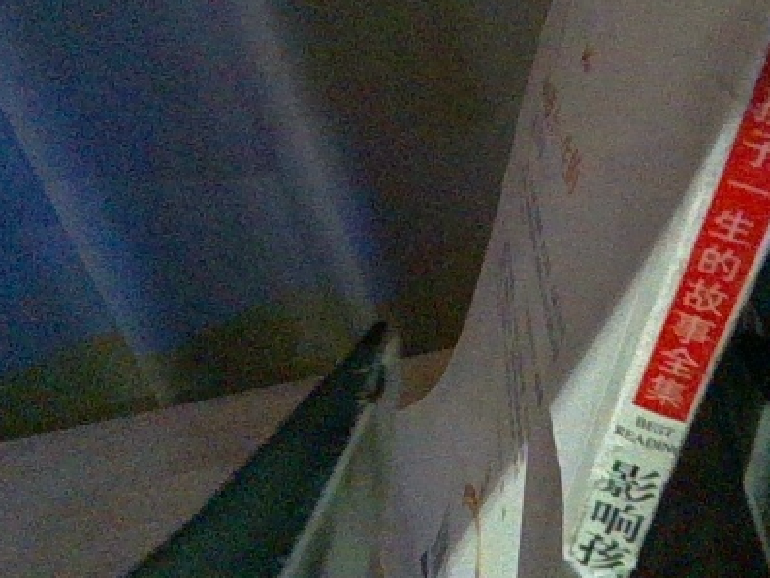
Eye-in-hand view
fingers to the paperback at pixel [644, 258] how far ~0.03 metres.
